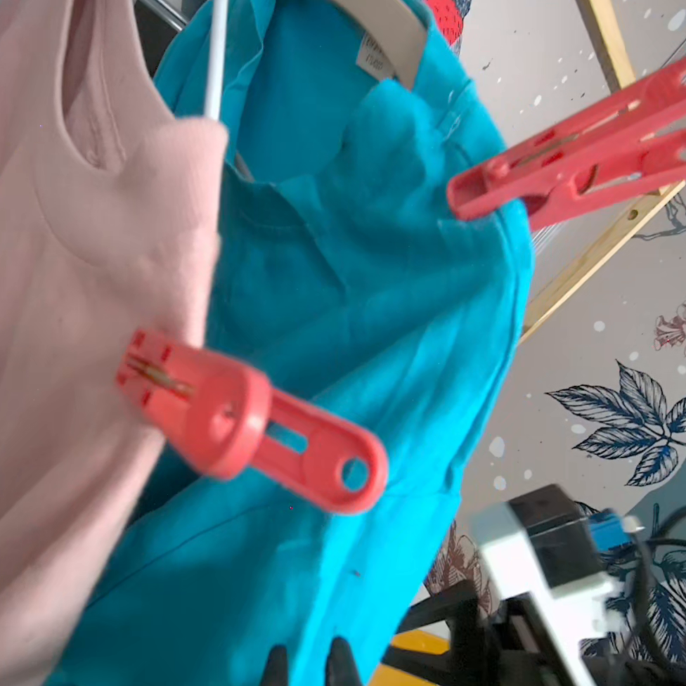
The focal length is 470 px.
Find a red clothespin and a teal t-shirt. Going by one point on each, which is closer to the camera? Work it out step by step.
Red clothespin: pixel (596, 158), depth ≈ 10.5 cm
Teal t-shirt: pixel (371, 296), depth ≈ 14.0 cm
Depths: 10.5 < 14.0
Closer to the camera: red clothespin
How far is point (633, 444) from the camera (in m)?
0.720
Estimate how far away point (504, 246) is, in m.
0.113
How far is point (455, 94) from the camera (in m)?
0.141
